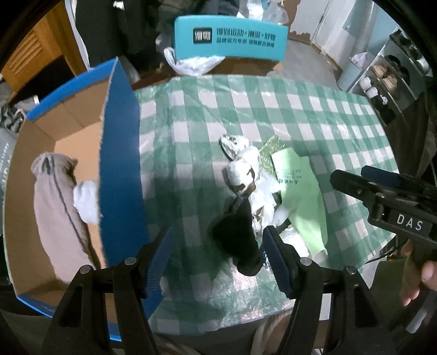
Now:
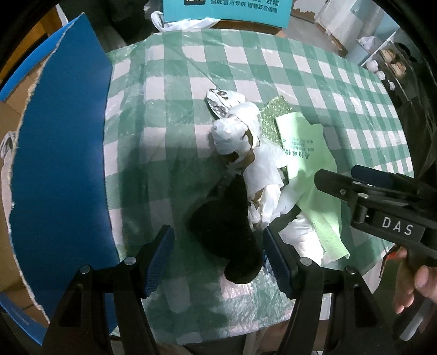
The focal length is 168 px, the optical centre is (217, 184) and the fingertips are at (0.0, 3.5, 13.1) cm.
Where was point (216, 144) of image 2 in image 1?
[230, 178]
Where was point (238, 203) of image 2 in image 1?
[246, 217]
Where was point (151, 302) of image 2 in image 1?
[179, 296]
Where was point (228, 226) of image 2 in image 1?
[239, 233]
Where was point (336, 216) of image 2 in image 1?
[319, 226]
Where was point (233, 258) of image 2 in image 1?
[242, 257]
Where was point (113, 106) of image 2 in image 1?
[146, 143]
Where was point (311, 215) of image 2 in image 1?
[299, 226]
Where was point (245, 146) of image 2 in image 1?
[249, 179]
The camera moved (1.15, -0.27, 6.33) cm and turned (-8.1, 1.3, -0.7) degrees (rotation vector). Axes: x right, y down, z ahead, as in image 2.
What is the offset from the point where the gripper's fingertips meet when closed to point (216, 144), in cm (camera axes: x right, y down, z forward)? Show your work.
Match in image 1: (230, 178)
Lens distortion: small
With the camera's turn undone = (230, 178) rotated by (8.1, -1.3, 0.7) degrees = (227, 154)
Disparity in x = 227 - 216 = 11 px
Pixels from centre = 227 - 217 = 10 px
Depth = (focal length · move right - pixels from centre · move ahead) / disparity = (168 · 1.15 - 10 · 6.33) / 11 = (193.2 - 63.3) / 11 = 129.9 / 11 = 11.8 cm
Right of the camera = (x - centre x) · depth / focal length = (216 - 217) · 11.8 / 168 = -0.1 cm
Down from the camera = (y - centre y) · depth / focal length = (144 - 184) · 11.8 / 168 = -2.8 cm
From the fingertips = (right, down, depth) - fingertips = (-0.1, -2.8, 11.8) - (0.0, 3.5, 13.1) = (-0.1, -6.3, -1.3) cm
Would closing now pinch that exact spot? no
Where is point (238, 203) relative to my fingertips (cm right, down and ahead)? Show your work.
Match in image 1: (246, 217)
Lens distortion: too large to triangulate
Depth ≈ 11.5 cm
Right of the camera = (x - centre x) · depth / focal length = (238 - 217) · 11.5 / 168 = 1.4 cm
Down from the camera = (y - centre y) · depth / focal length = (203 - 184) · 11.5 / 168 = 1.3 cm
From the fingertips = (right, down, depth) - fingertips = (1.4, 1.3, 11.5) - (0.0, 3.5, 13.1) = (1.4, -2.2, -1.6) cm
Would closing now pinch that exact spot? no
